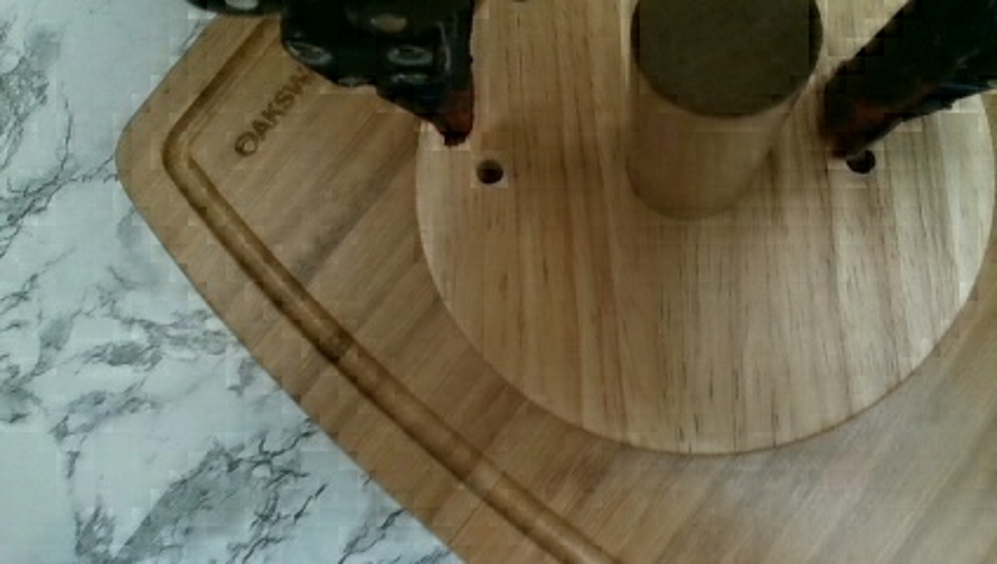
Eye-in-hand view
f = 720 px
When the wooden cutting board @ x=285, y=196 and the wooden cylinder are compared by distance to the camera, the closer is the wooden cylinder.
